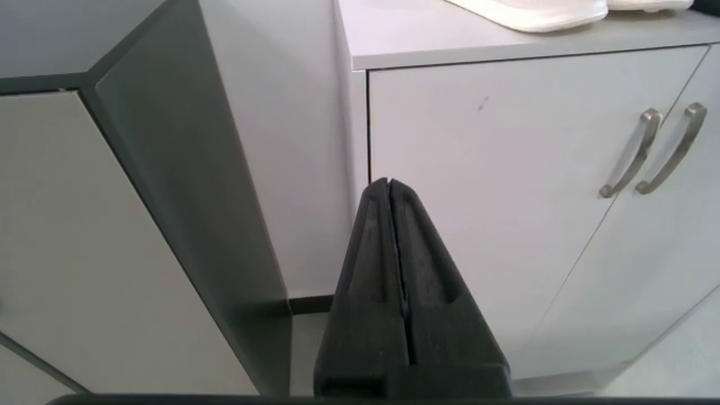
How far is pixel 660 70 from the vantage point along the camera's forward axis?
243mm

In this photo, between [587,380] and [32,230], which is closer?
[32,230]

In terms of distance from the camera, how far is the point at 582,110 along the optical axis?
260mm

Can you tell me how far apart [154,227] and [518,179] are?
271mm

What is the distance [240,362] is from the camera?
0.398 metres

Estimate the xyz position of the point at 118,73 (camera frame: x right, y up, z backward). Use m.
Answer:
(-0.132, 0.074, -0.201)

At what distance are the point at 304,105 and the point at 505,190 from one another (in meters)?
0.236

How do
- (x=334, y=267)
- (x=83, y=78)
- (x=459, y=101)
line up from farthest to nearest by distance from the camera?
(x=334, y=267) → (x=459, y=101) → (x=83, y=78)

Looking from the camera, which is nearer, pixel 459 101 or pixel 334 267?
pixel 459 101

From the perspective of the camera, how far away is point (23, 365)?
34.8 centimetres

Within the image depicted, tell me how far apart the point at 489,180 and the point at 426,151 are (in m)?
0.065

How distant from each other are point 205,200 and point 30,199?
4.65 inches

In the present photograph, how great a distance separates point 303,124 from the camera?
1.415ft

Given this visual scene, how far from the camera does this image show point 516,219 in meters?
0.339

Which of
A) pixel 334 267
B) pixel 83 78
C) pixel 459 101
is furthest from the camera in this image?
pixel 334 267

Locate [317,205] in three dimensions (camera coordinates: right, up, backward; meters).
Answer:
(-0.057, 0.003, -0.518)

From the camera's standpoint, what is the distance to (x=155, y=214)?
231 mm

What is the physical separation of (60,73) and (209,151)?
155 mm

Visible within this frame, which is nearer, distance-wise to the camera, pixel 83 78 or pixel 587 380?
pixel 83 78

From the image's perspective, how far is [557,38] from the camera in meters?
0.235

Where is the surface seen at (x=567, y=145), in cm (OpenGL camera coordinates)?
(15.9, 4.7, -27.9)

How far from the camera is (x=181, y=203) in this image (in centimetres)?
26.4

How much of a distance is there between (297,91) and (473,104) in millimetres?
218
